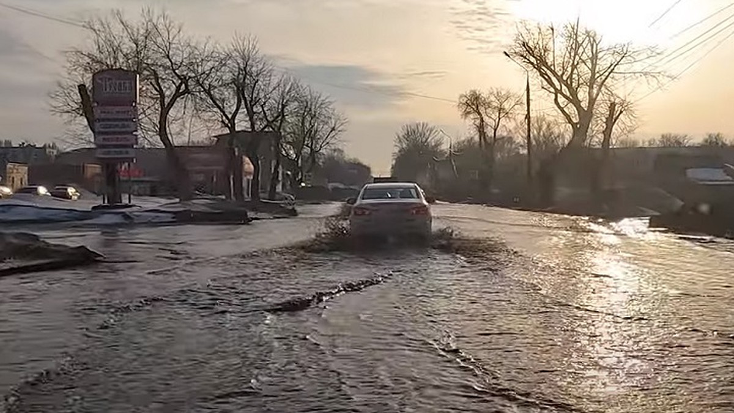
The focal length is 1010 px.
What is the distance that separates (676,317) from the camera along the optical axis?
35.0ft

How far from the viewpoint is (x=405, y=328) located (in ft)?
32.0

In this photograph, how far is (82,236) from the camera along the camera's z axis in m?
26.1

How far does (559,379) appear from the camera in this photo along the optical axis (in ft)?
24.1

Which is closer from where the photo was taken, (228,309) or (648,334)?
(648,334)

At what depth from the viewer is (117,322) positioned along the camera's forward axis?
1030 centimetres

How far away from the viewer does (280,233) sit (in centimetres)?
2892

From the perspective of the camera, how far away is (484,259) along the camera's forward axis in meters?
18.1

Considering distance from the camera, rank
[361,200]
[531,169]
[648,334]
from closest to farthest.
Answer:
[648,334] → [361,200] → [531,169]

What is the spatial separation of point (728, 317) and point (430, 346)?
148 inches

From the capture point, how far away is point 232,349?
864cm

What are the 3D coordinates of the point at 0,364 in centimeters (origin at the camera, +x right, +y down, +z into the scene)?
(-291, 125, 806)

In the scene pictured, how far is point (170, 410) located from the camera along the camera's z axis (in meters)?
6.39

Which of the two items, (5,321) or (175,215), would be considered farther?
(175,215)

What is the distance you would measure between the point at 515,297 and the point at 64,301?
17.8 ft

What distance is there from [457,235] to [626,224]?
14.8 m

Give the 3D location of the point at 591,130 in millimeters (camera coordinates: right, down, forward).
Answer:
(14722, -5021, 66625)

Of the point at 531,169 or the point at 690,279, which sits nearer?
the point at 690,279

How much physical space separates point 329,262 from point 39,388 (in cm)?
1049

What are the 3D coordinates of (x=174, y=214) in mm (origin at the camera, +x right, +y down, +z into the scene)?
(-6921, 286, 36500)

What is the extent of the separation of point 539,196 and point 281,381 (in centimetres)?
6243

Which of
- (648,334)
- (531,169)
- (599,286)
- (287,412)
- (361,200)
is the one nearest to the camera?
(287,412)

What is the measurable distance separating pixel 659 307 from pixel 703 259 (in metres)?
8.41
